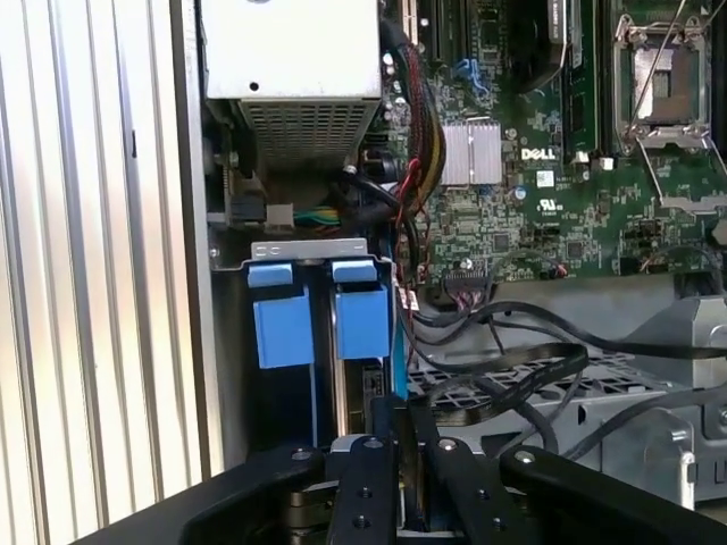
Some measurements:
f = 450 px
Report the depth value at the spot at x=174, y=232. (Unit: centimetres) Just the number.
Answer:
31.0
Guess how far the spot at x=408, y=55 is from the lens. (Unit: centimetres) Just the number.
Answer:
23.9
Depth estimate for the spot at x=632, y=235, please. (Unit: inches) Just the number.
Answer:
13.4
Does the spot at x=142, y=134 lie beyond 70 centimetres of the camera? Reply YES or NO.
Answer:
NO.
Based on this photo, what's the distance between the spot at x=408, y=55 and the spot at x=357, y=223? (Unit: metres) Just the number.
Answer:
0.094
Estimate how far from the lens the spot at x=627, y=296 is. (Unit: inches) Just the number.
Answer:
14.1
